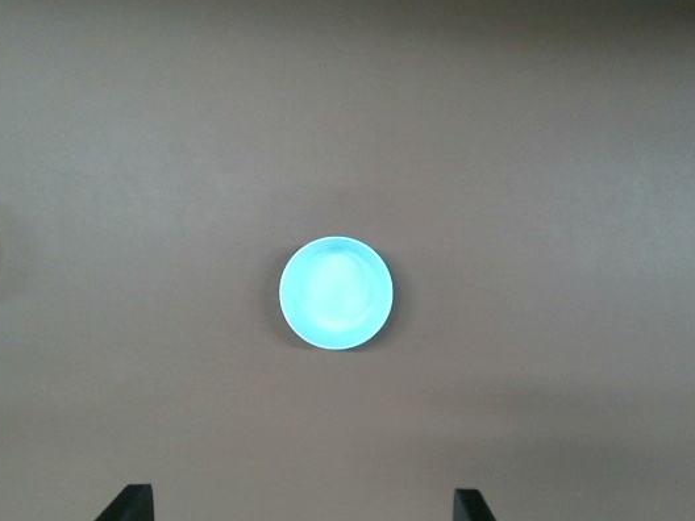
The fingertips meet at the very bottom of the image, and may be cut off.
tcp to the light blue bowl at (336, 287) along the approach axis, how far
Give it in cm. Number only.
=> 42.2
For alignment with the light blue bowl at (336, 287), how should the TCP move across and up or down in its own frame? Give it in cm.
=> right: 0.9 / up: 4.0
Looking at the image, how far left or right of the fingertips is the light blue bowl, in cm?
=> right: 0.9
